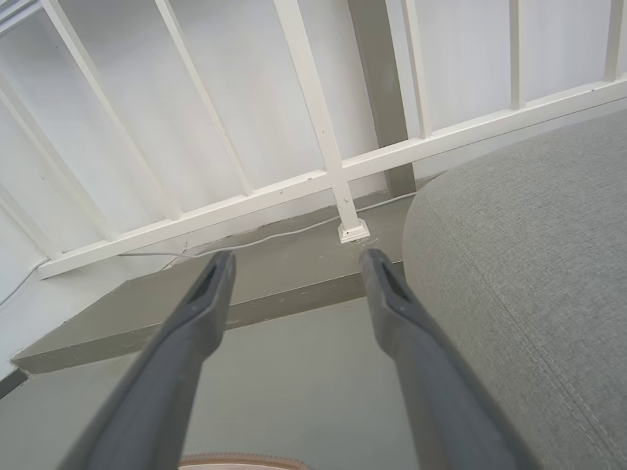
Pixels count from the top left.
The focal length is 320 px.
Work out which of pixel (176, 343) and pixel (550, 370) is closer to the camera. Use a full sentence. Between pixel (176, 343) and pixel (550, 370), the one more in the foreground is pixel (176, 343).
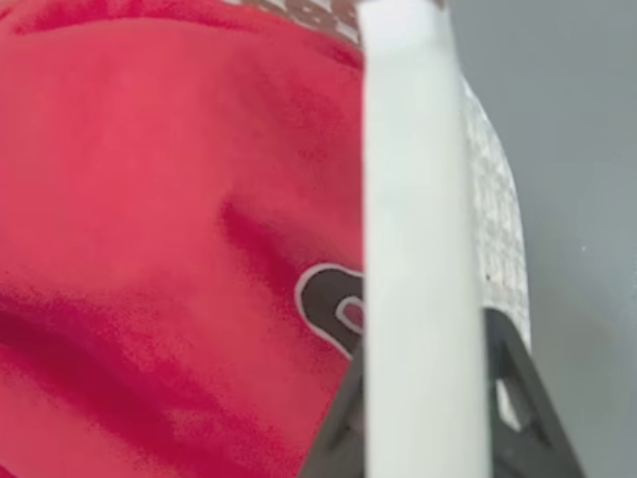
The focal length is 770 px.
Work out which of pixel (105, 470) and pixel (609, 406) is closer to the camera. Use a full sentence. Between pixel (105, 470) and pixel (609, 406), the one more in the foreground is pixel (105, 470).
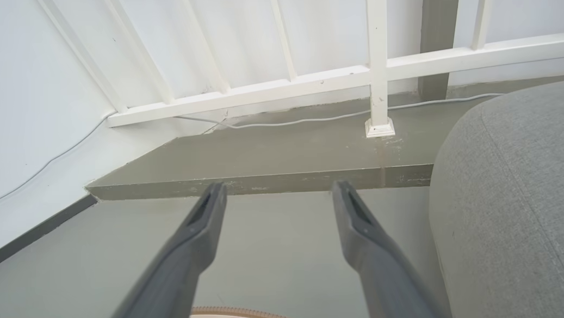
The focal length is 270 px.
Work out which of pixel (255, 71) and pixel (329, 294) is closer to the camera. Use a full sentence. Between pixel (255, 71) and pixel (329, 294), the one more in the foreground is pixel (329, 294).
